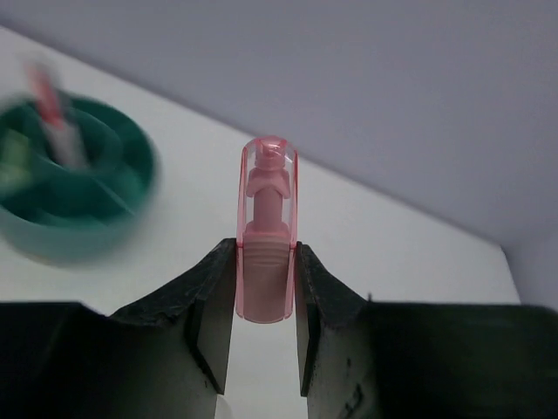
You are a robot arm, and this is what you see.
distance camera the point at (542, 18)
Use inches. 15.2in, roughly.
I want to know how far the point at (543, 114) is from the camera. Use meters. Estimated at 0.482m.
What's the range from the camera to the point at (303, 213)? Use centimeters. It's roughly 57.0cm from the lens.
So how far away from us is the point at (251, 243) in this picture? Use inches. About 5.8in.
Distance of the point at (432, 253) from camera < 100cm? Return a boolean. True
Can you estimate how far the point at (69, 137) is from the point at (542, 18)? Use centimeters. 51.6cm or so.
